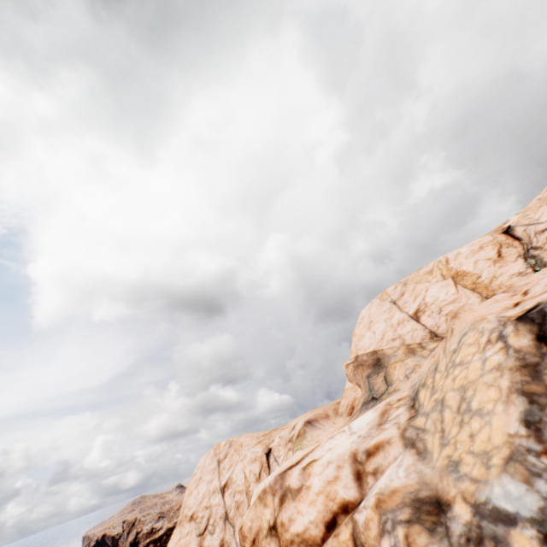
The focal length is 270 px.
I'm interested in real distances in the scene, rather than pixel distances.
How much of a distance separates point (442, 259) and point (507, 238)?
6718 millimetres

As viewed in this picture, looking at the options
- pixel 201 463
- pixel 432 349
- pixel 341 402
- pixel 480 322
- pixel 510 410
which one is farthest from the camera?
pixel 201 463

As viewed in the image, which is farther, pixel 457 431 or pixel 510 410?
pixel 457 431

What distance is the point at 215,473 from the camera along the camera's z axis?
1772 inches

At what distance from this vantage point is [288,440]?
33.8m

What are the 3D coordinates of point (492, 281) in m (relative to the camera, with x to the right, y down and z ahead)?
(20.63, 0.76, 25.73)

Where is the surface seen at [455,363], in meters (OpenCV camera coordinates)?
(7.99, 3.97, 12.03)

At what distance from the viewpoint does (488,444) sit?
350 inches

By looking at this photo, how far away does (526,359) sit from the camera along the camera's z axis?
941 cm

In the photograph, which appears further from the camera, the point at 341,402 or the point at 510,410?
the point at 341,402

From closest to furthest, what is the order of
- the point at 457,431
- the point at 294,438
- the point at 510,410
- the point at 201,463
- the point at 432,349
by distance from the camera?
the point at 510,410 → the point at 457,431 → the point at 432,349 → the point at 294,438 → the point at 201,463

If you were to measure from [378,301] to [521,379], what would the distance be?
1294 inches

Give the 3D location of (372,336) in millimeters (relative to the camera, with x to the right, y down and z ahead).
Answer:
(13467, 8570, 37312)

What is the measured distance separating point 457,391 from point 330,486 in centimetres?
744

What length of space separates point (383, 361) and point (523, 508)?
25.8 metres

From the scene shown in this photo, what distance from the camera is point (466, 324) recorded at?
12.9m

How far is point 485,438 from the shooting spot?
907 cm

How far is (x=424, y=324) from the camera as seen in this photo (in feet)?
105

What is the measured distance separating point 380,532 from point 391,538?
49 centimetres

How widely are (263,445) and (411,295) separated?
94.6 feet

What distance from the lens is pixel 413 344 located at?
31.1 m

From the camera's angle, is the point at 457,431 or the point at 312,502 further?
the point at 312,502

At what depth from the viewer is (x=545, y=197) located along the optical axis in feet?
79.6
